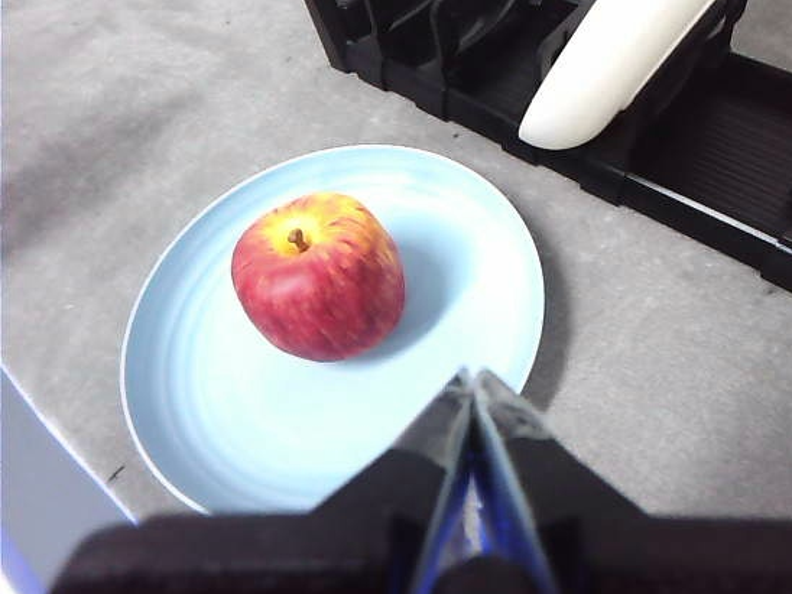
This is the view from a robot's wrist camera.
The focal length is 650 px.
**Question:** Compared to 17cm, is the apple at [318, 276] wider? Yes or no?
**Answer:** No.

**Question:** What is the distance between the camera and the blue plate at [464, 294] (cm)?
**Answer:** Roughly 32.4cm.

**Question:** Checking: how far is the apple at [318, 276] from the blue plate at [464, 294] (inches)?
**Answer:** Roughly 3.4in.

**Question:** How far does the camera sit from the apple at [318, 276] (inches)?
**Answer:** Roughly 10.3in.

